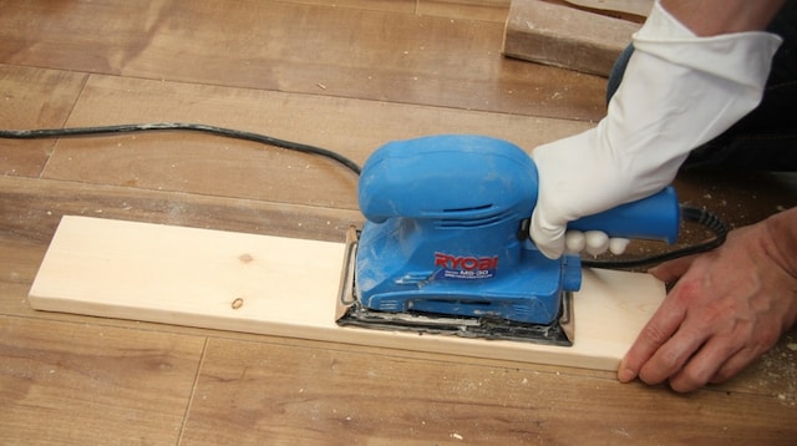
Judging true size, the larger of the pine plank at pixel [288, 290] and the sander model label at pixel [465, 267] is the pine plank.
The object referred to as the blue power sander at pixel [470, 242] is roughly 25.2 cm long.
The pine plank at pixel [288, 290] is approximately 8.1 cm in width.
